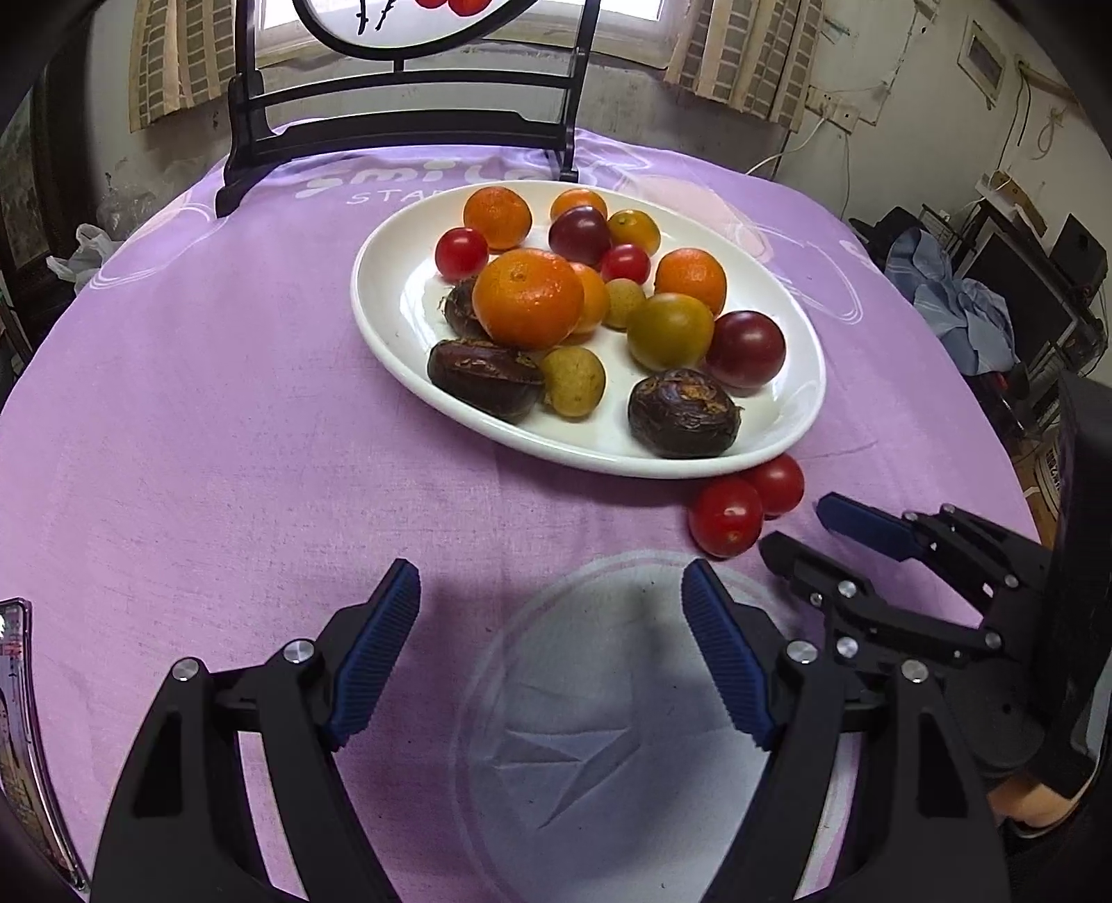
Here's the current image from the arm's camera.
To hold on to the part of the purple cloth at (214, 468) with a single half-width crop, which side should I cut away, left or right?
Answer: right
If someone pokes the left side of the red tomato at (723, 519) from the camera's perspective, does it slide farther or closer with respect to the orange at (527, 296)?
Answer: farther
